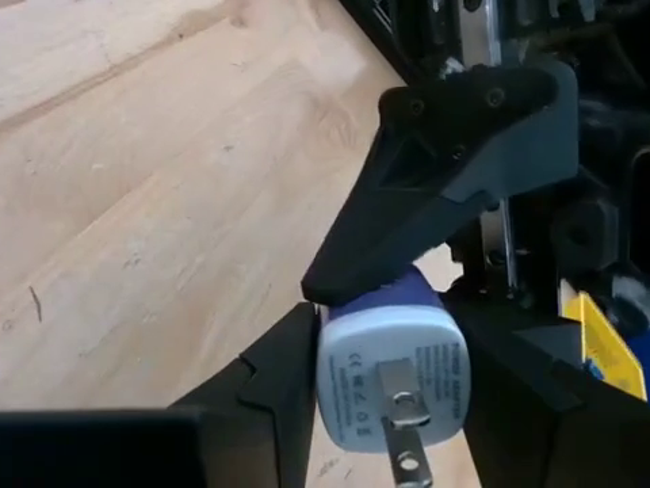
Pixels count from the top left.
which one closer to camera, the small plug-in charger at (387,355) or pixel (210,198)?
the small plug-in charger at (387,355)
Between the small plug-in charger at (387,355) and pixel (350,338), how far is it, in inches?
about 0.3 inches
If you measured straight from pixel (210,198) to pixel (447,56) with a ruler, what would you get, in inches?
about 5.6 inches
